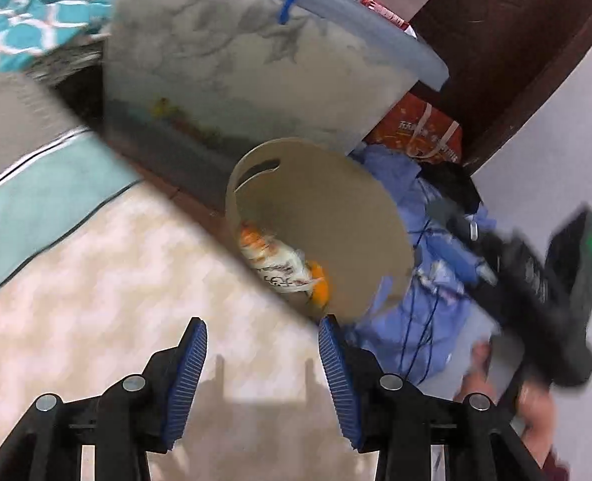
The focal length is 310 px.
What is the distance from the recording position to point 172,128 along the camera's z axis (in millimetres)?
392

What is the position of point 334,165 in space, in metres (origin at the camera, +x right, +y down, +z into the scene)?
(0.049, -0.093, 0.371)

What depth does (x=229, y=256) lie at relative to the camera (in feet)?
0.658

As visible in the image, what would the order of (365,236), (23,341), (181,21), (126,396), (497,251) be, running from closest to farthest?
(126,396) → (23,341) → (497,251) → (181,21) → (365,236)

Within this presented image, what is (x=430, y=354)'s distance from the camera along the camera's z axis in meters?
0.569

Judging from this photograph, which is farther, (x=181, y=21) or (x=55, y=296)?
(x=181, y=21)

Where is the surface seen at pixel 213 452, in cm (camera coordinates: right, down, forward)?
(-4.2, 11.3, 13.1)

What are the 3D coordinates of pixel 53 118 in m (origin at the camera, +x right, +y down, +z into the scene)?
(-0.217, -0.117, 0.199)

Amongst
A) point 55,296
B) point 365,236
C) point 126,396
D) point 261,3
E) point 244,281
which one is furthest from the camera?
point 365,236

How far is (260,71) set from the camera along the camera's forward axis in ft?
0.993

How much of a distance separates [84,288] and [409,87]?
0.351 meters

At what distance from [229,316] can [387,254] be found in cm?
24.6

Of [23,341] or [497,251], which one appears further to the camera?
[497,251]

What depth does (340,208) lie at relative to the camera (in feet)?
1.308

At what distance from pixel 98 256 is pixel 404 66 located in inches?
12.45

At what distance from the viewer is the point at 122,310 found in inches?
5.96

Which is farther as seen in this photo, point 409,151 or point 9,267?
point 409,151

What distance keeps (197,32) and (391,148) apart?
815mm

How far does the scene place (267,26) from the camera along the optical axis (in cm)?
26.0

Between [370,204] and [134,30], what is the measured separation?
1.282ft

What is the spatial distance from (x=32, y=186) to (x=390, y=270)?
1.194 feet

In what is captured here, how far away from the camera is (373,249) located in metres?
0.386

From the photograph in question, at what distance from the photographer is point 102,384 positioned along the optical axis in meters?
0.123
